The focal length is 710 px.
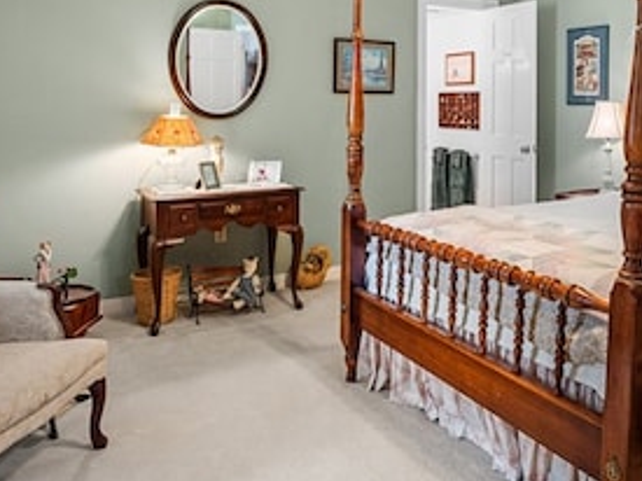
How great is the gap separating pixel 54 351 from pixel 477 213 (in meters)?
1.81

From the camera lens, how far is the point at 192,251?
4880 mm

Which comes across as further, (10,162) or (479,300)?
(10,162)

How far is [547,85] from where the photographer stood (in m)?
5.24

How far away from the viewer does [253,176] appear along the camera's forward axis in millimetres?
4772

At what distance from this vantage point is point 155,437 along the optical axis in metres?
3.07

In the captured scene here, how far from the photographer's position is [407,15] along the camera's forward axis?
5191 millimetres

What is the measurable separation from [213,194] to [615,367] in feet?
9.68

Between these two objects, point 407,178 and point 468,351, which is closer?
point 468,351

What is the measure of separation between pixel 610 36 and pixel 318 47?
6.79 feet

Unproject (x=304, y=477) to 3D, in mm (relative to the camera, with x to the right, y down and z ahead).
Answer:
(-31, 814, 2683)

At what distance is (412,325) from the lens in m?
2.92

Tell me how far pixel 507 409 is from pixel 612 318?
0.65 metres

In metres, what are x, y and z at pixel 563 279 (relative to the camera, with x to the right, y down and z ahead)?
(0.78, 0.13, 2.21)

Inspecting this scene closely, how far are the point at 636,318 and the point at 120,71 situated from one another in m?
3.58

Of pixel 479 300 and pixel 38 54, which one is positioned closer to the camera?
pixel 479 300

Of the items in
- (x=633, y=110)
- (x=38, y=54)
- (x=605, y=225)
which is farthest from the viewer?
(x=38, y=54)

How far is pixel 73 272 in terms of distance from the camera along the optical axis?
13.4 ft

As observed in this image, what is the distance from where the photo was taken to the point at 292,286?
4787 mm

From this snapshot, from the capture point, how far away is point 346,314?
347 cm

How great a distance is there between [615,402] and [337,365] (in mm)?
1986

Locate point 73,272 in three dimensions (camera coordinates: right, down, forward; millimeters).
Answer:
(-1249, 136, 4098)

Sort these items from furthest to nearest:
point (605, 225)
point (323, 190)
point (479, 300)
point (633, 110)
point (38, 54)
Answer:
1. point (323, 190)
2. point (38, 54)
3. point (605, 225)
4. point (479, 300)
5. point (633, 110)
